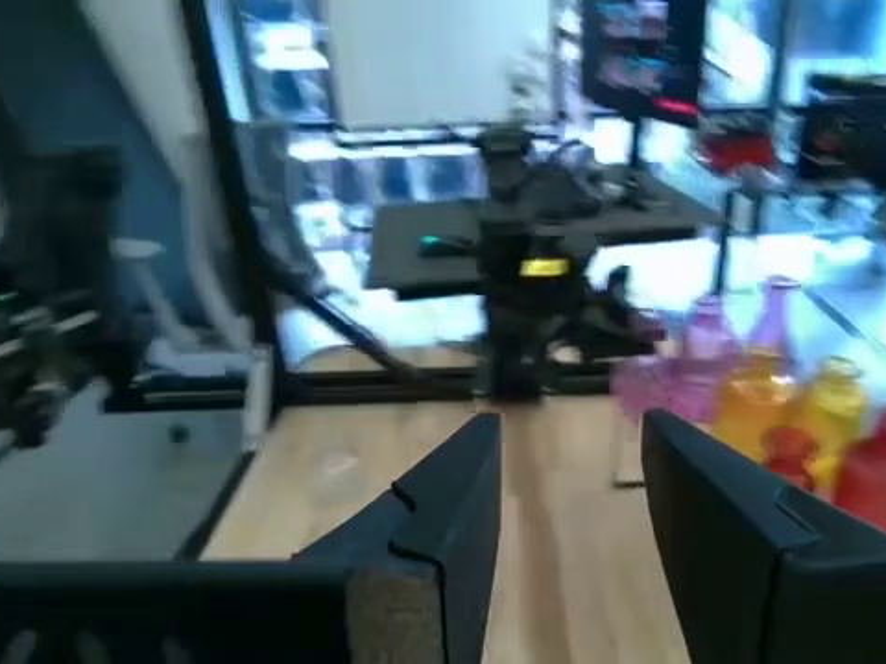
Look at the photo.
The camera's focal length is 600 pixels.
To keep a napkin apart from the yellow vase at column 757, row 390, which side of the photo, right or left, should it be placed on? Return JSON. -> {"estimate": "left"}
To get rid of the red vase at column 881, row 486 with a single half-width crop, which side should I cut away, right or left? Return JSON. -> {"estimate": "right"}
